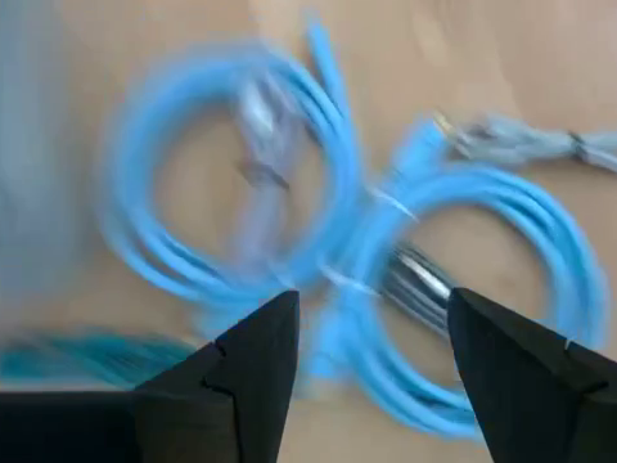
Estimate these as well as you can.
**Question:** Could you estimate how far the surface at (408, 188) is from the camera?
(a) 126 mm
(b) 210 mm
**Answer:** (b)

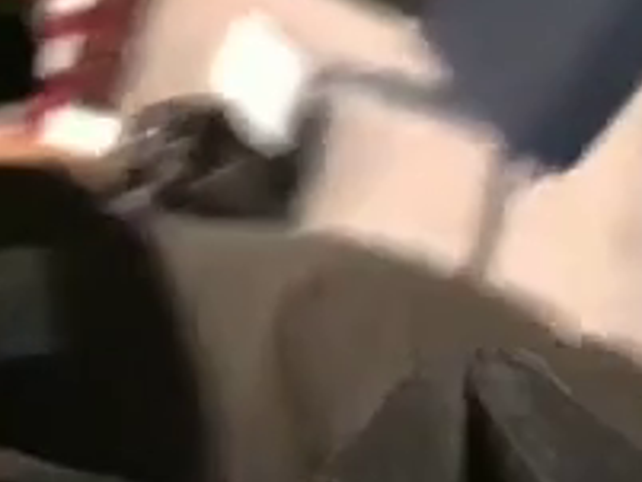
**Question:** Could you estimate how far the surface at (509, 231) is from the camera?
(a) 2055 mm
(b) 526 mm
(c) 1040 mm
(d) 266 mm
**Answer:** (a)

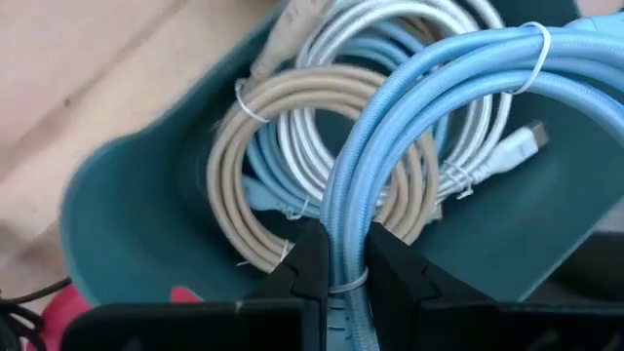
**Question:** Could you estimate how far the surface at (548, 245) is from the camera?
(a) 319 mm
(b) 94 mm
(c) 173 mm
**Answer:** (c)

